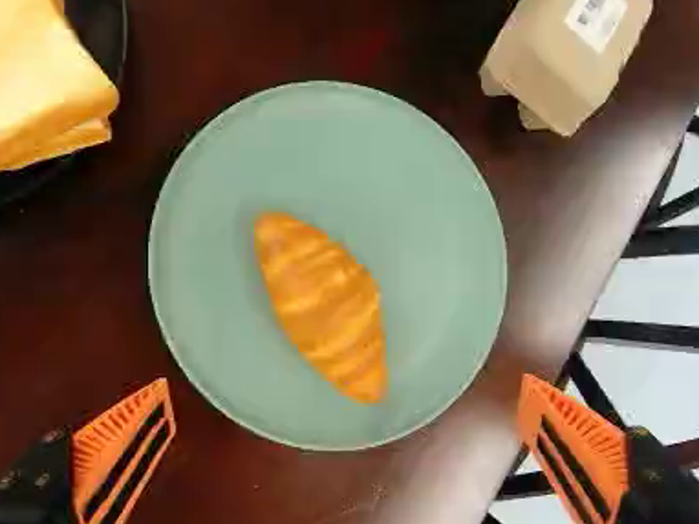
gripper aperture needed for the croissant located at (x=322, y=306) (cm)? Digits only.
6.6
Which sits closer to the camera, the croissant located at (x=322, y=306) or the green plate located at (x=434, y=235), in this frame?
croissant
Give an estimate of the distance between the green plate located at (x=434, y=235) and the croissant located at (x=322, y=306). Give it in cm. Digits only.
11.5
